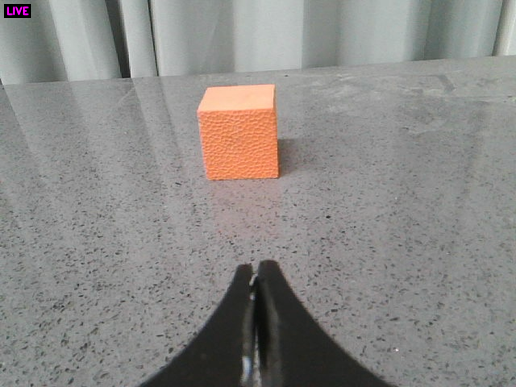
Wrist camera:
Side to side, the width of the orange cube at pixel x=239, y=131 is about 5.9 cm.
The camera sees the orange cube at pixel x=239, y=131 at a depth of 30.1 cm.
